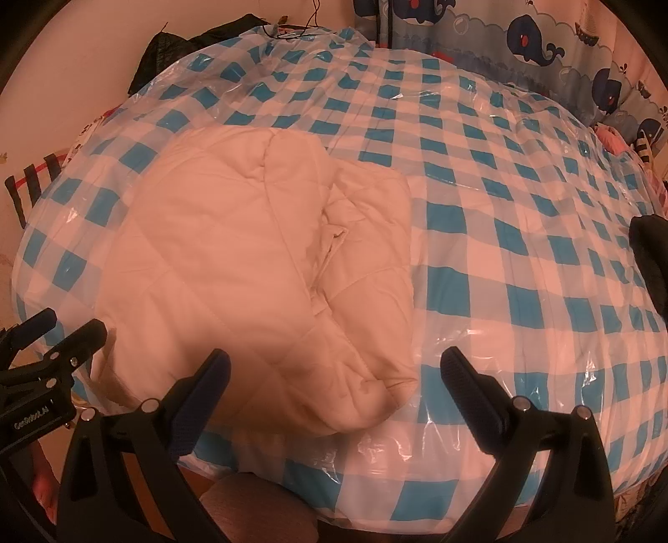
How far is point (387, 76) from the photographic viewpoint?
1.837 feet

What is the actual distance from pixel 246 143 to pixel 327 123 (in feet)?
1.11

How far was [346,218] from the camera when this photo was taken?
238 millimetres

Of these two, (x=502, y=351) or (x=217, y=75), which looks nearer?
(x=502, y=351)

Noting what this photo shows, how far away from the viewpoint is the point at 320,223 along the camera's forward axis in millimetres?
218

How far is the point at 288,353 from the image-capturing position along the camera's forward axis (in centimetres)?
14.8

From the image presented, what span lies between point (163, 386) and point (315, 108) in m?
0.58

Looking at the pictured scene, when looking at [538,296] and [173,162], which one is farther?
[538,296]

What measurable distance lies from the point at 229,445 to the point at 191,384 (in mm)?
175

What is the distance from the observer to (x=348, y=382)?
0.16m

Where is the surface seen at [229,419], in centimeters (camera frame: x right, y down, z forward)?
(-7.2, 9.4, 14.4)

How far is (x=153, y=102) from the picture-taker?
1.201 feet

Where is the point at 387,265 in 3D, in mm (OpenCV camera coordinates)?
(44, -12, 218)

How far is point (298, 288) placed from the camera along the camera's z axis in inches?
6.68

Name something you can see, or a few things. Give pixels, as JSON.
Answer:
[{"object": "whale-print curtain", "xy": [542, 37]}]

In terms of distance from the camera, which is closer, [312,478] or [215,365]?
[215,365]

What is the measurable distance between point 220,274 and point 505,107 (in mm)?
853

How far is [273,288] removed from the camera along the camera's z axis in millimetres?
160
